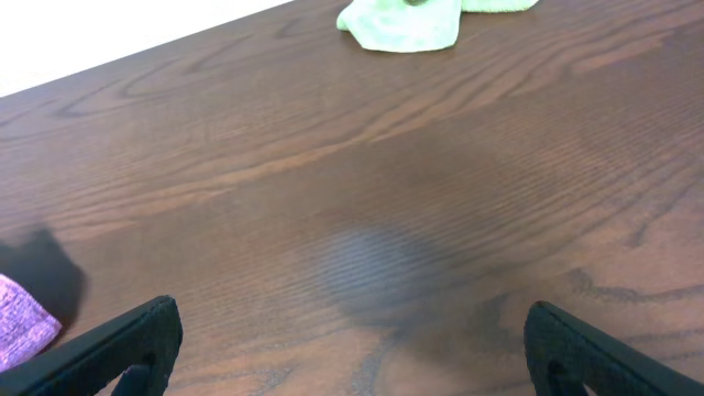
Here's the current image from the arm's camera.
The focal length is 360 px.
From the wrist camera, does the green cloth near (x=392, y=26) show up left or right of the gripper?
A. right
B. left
A.
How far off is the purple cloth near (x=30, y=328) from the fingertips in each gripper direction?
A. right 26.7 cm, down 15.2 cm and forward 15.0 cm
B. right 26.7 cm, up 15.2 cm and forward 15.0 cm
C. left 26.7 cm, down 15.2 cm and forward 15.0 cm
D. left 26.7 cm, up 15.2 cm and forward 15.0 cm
C.
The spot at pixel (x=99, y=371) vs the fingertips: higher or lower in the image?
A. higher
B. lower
B.
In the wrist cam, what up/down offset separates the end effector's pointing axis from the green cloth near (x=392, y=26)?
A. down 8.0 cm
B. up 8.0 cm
B.
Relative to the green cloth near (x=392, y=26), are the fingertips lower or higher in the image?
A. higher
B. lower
B.
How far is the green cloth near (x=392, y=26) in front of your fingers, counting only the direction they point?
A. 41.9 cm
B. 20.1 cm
A.
